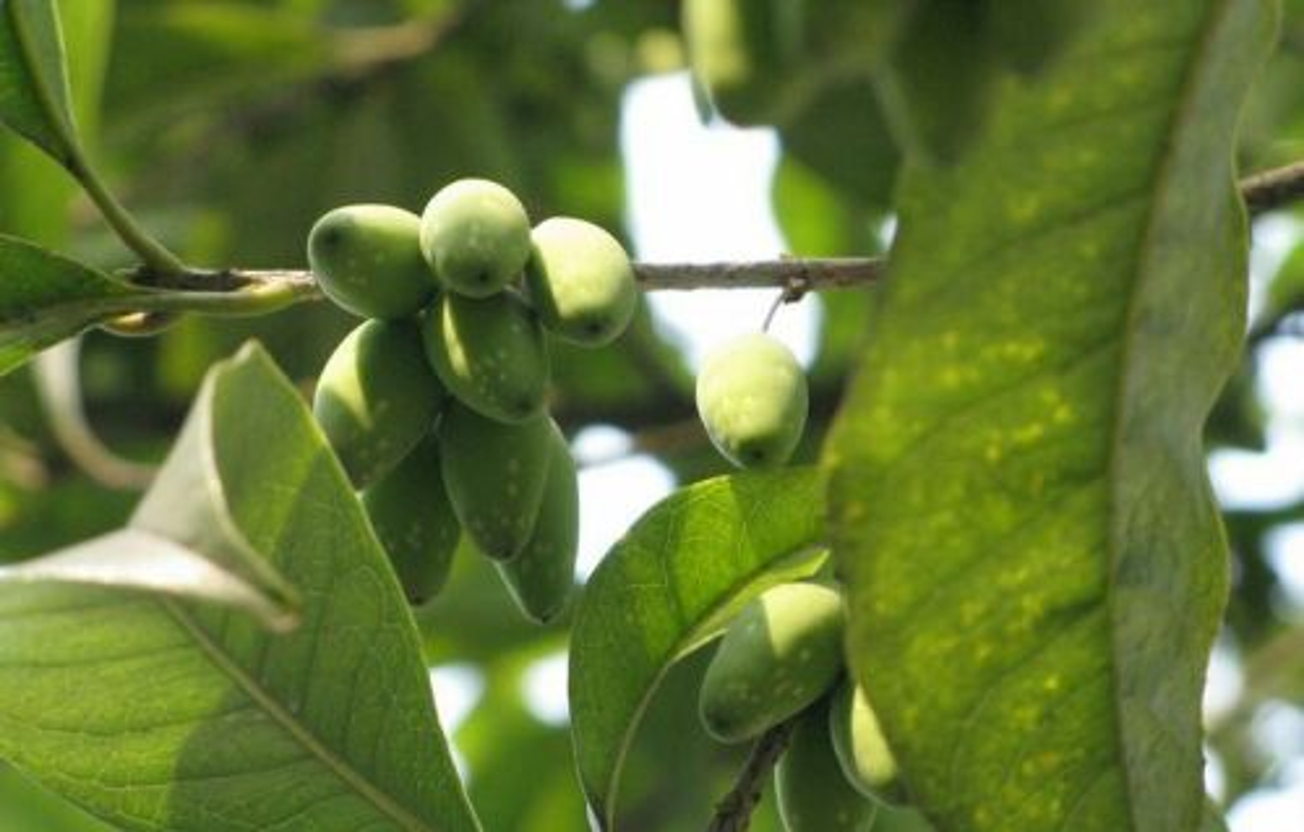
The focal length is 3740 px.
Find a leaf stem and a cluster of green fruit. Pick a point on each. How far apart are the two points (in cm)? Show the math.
Leaf stem: pixel (123, 220), depth ≈ 39.4 cm
Cluster of green fruit: pixel (465, 379), depth ≈ 38.1 cm
Gap across the image ≈ 4.0 cm
Depth gap = 39.4 - 38.1 = 1.3 cm
Straight-line distance = √(gap across the image² + depth gap²) = √(4.0² + 1.3²) = 4.2 cm
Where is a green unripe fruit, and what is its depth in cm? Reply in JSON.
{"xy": [548, 541], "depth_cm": 39.9}
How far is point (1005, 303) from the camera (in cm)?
33.7
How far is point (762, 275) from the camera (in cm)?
39.4
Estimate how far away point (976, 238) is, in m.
0.33
